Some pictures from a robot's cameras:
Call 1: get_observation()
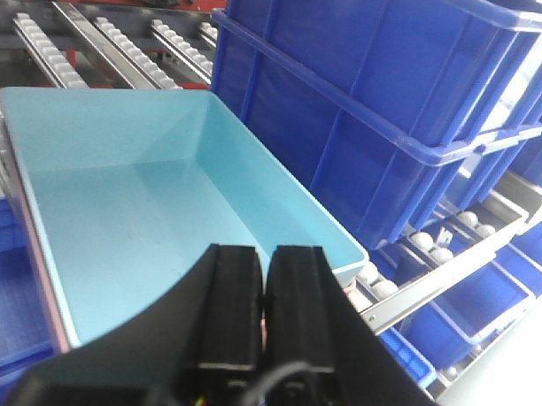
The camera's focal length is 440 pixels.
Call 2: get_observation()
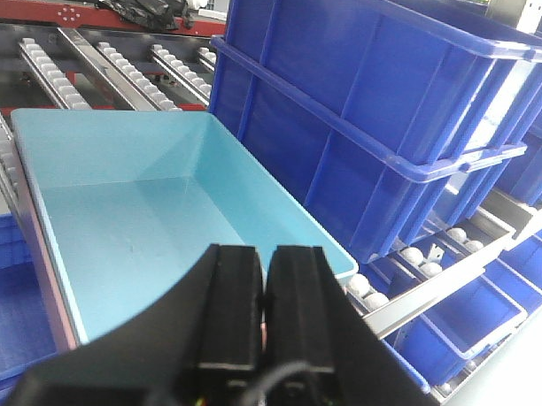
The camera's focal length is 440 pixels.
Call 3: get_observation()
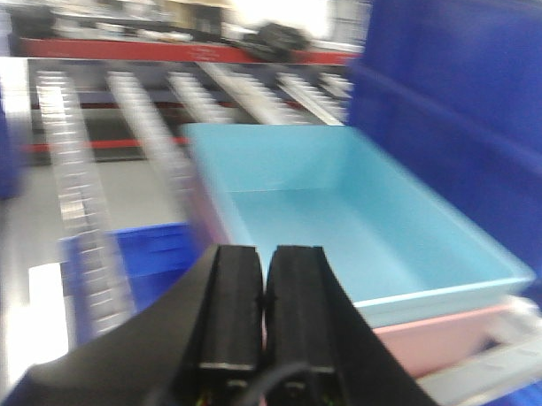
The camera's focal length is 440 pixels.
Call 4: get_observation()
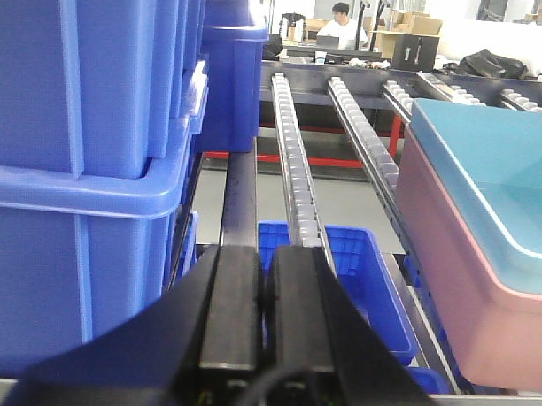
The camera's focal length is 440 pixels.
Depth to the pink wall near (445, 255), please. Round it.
0.41 m

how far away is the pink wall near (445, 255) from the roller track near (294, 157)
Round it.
0.32 m

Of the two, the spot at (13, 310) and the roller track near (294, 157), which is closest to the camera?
the spot at (13, 310)

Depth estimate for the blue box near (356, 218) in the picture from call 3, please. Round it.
0.62 m

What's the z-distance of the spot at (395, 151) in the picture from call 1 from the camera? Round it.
0.53 m

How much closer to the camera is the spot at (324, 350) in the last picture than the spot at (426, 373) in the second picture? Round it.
1.21 m

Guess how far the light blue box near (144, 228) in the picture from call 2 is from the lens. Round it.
0.52 m

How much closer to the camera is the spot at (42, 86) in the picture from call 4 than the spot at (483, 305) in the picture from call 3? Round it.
0.21 m

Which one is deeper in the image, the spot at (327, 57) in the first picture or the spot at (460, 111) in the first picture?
the spot at (327, 57) in the first picture

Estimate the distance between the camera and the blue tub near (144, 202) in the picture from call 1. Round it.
0.51 m

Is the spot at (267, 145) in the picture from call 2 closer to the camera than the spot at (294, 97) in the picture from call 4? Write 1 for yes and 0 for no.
1

